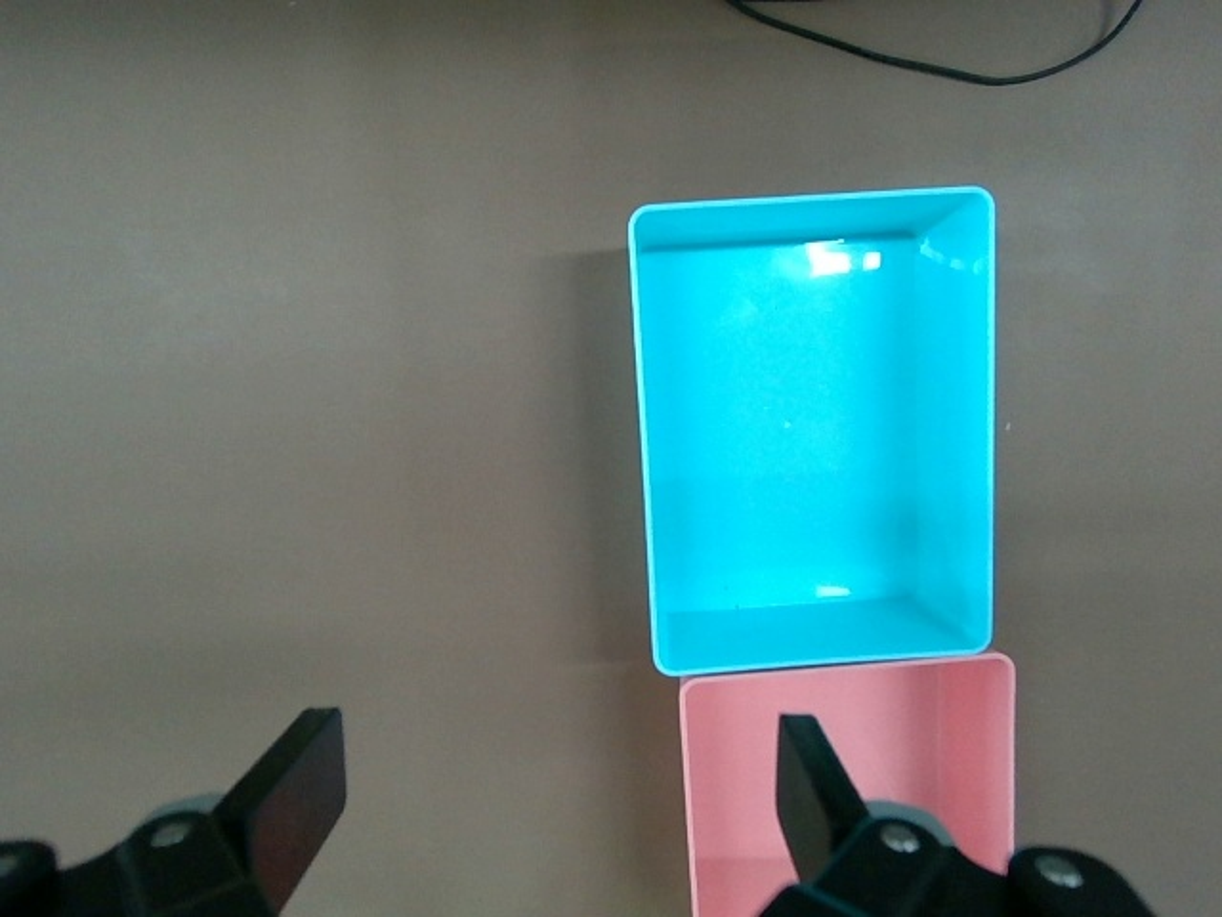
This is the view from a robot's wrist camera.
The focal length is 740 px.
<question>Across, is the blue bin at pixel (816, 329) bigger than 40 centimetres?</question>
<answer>No.</answer>
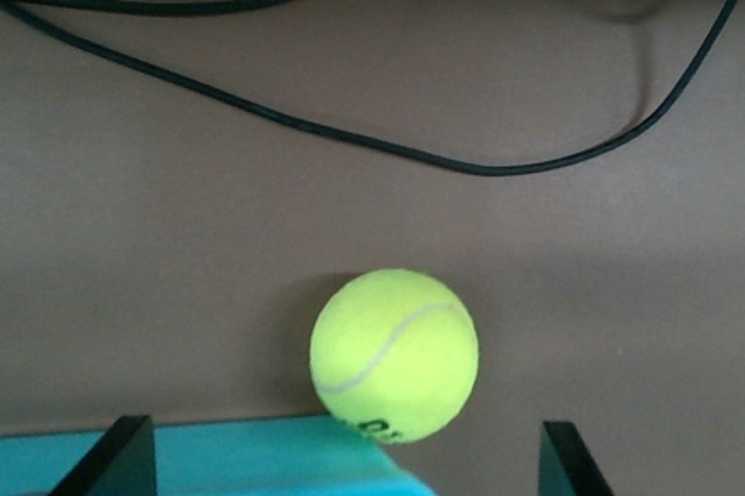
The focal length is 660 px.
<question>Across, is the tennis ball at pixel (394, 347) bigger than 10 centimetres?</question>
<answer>No.</answer>
